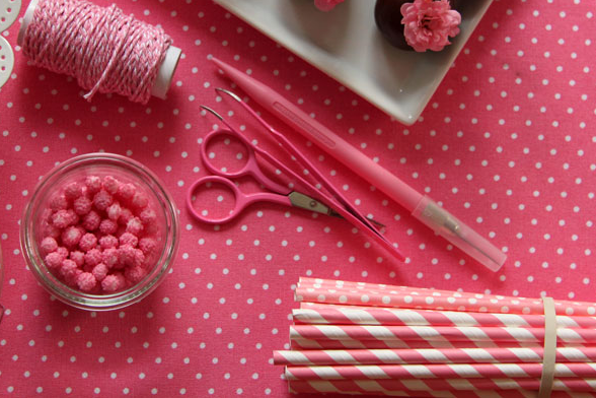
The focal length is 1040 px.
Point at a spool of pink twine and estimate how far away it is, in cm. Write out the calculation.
Location: (97, 46)
Edges: (24, 19), (172, 74)
Span in pixels = sqrt((172 - 24)^2 + (74 - 19)^2) = 158 px
Physical span ≈ 6.1 cm
Depth = focal length * physical span / span in pixels = 1040 * 6.1 / 158 = 40.2 cm
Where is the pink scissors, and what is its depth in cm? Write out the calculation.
Location: (243, 172)
Edges: (205, 166), (339, 214)
Span in pixels = sqrt((339 - 205)^2 + (214 - 166)^2) = 142 px
Physical span ≈ 5.7 cm
Depth = focal length * physical span / span in pixels = 1040 * 5.7 / 142 = 41.7 cm
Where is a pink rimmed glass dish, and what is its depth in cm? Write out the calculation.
Location: (155, 228)
Edges: (21, 222), (177, 235)
Span in pixels = sqrt((177 - 21)^2 + (235 - 222)^2) = 157 px
Physical span ≈ 6.0 cm
Depth = focal length * physical span / span in pixels = 1040 * 6.0 / 157 = 39.7 cm
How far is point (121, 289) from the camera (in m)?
0.396
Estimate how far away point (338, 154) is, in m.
0.416
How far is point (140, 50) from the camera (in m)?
0.398
